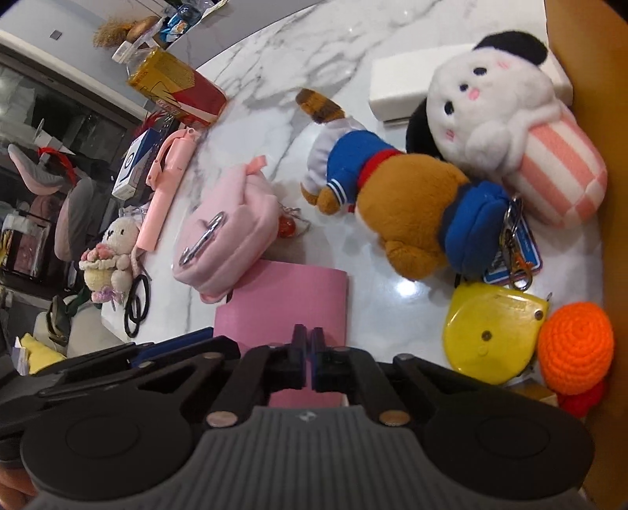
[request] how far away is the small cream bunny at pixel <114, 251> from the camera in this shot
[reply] 35.2 cm
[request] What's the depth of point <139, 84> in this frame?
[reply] 28.2 cm
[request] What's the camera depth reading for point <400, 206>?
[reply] 12.9 cm
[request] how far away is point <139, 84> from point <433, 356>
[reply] 43.0 cm
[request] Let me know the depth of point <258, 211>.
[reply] 17.1 cm
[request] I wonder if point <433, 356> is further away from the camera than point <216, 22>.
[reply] No
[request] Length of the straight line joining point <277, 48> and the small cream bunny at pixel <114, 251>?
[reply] 38.7 cm
